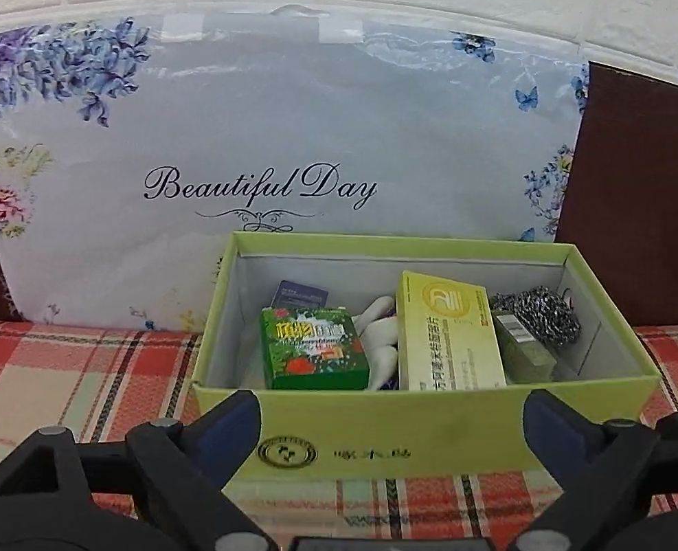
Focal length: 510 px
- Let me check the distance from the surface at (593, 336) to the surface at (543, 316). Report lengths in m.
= 0.043
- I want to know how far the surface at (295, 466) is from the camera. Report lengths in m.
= 0.292
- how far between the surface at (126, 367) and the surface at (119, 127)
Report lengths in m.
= 0.183
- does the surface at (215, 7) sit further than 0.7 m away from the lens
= no
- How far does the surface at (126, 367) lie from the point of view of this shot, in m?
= 0.377
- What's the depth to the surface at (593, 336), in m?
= 0.347
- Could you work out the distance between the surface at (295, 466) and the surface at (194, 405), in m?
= 0.099
